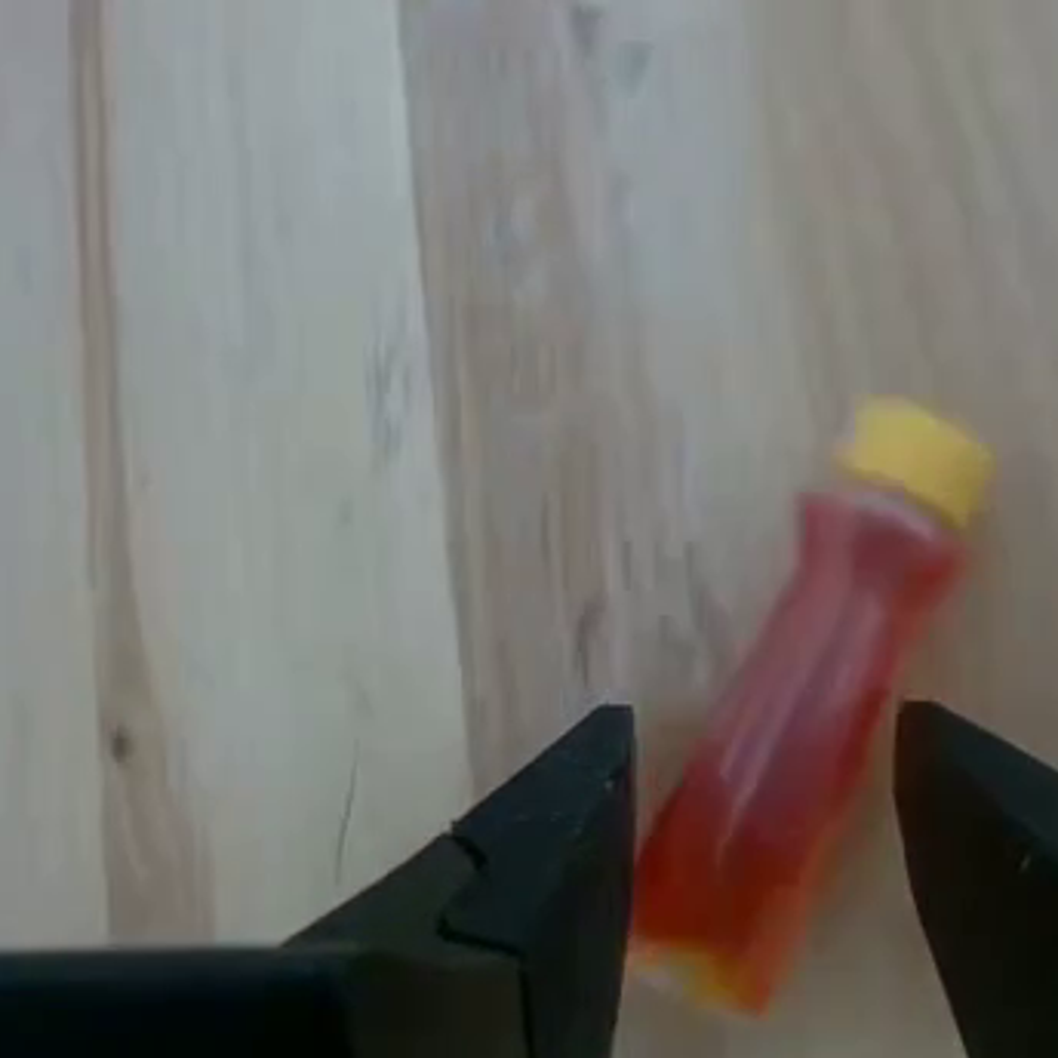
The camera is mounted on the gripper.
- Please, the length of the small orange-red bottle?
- about 3 inches
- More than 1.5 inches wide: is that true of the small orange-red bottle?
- no
